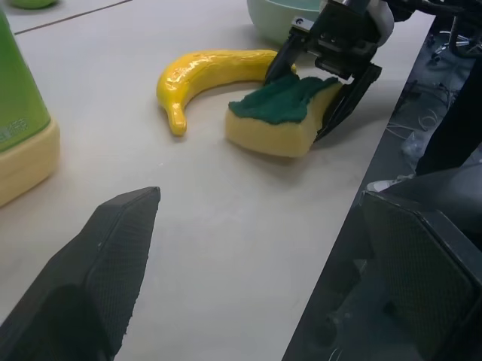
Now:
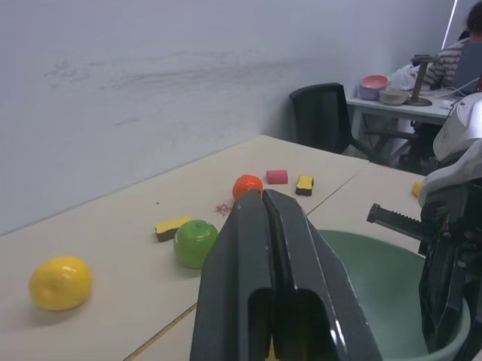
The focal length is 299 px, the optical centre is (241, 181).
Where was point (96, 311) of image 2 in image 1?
out of view
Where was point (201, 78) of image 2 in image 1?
out of view
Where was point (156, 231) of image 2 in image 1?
out of view
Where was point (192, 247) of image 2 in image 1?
out of view
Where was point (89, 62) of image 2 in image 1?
out of view
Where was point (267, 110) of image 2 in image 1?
out of view
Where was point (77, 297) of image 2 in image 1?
out of view
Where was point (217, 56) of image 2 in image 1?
out of view
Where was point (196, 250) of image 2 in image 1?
out of view
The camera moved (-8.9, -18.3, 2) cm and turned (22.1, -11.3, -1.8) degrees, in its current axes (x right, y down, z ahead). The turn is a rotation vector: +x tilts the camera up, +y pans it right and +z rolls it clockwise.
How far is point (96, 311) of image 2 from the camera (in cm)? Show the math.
In image 1: out of view, so can't triangulate
Estimated depth ≈ 36.0 cm
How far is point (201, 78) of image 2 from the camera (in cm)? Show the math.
In image 1: out of view, so can't triangulate
Estimated depth ≈ 74.9 cm
